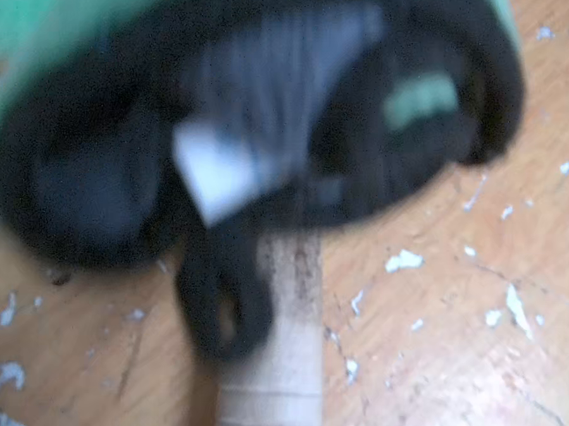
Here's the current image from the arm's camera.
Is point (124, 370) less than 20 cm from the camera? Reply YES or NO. YES
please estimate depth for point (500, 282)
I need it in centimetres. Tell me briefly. The distance between the lens and point (500, 282) is 11.8 cm.
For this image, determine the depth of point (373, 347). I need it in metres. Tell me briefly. The camera is separated from point (373, 347) by 0.108 m.
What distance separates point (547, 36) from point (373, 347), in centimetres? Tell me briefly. Measured point to point, point (547, 36) and point (373, 347) are 10.4 cm apart.
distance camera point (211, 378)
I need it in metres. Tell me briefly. The estimated depth of point (211, 378) from the camera is 0.101 m.
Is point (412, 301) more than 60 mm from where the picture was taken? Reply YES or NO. YES
